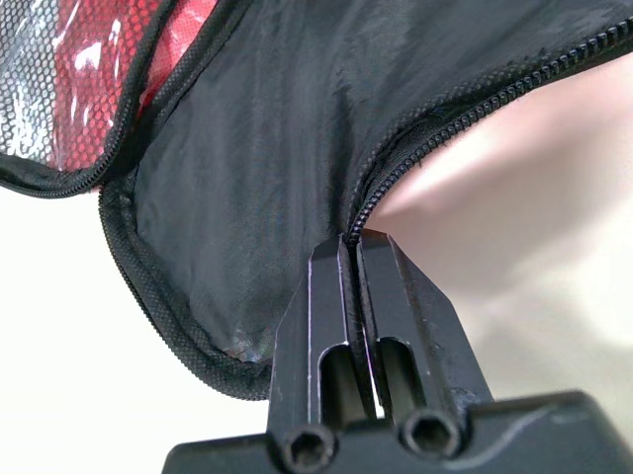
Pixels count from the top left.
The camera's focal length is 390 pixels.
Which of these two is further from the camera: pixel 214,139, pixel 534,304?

pixel 214,139

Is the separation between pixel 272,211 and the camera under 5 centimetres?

no

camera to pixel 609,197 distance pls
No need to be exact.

10 centimetres

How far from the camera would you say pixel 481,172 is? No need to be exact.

11 centimetres

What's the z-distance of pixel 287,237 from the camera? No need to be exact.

12 centimetres

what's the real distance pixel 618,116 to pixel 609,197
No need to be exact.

2 centimetres

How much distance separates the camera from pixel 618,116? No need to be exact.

10 centimetres

